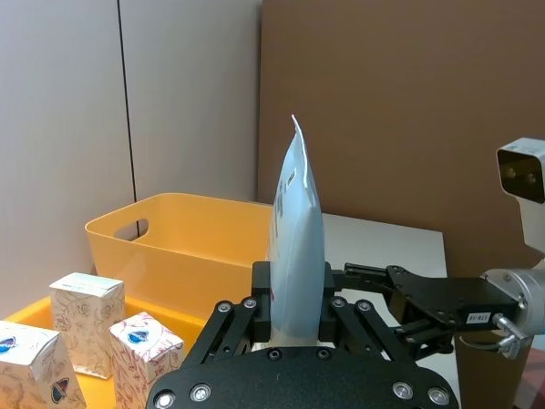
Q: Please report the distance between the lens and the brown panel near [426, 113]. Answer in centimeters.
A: 76 centimeters
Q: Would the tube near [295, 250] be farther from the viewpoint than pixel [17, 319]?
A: no
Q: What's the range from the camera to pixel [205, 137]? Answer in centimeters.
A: 75 centimeters
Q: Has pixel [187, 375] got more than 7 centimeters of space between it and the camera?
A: yes
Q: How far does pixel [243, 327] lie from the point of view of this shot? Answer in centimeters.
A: 15 centimeters
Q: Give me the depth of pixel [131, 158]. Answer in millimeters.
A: 571 millimeters
